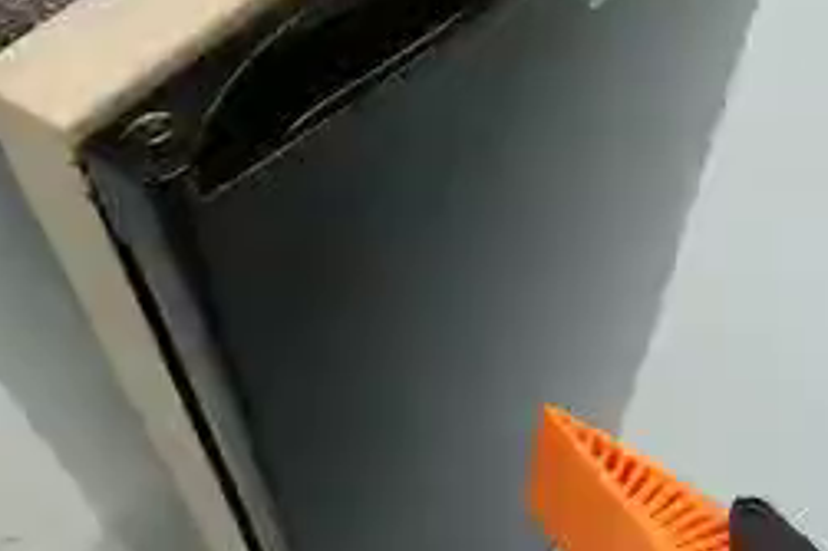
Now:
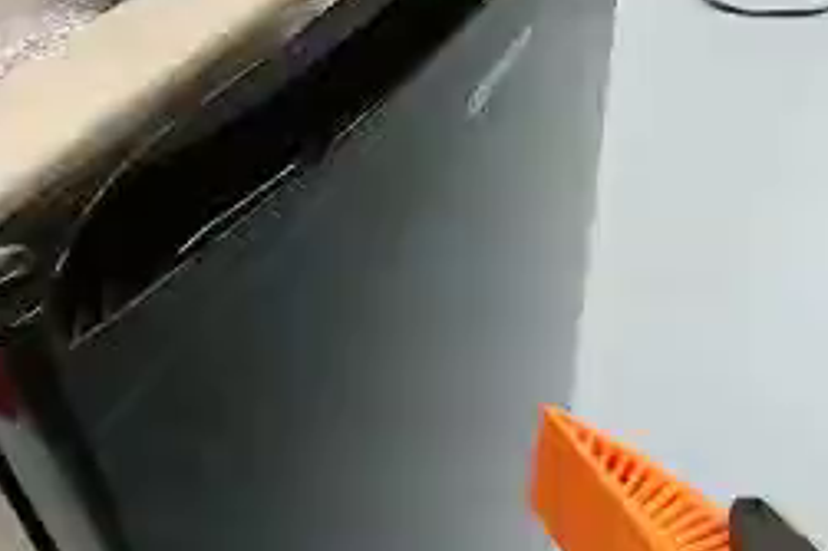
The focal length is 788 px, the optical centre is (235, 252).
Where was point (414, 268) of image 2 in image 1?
[520, 148]
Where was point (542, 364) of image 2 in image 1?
[643, 247]
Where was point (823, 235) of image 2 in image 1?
out of view
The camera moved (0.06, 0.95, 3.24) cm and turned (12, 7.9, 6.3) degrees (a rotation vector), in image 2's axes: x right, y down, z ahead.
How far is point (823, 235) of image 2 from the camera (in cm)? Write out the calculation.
Same point in image 1: out of view, so can't triangulate
Depth ≈ 123.9 cm
